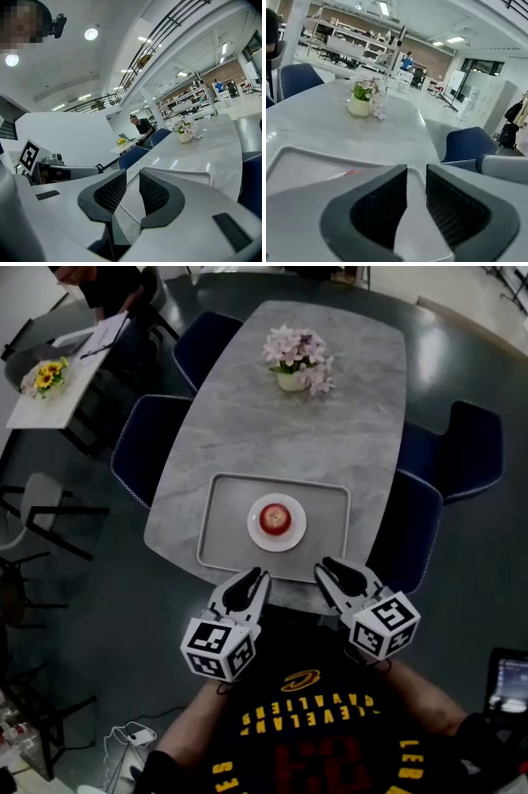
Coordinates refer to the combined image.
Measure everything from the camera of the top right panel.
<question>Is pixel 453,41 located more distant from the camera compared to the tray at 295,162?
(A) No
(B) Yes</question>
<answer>B</answer>
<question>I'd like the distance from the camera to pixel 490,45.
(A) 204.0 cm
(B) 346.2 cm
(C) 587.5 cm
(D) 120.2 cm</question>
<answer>B</answer>
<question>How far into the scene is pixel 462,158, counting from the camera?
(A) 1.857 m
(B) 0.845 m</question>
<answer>B</answer>
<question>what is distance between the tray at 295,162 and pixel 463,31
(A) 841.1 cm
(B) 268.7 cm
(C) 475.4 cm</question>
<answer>C</answer>
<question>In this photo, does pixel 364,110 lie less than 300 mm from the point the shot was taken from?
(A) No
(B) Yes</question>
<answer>A</answer>
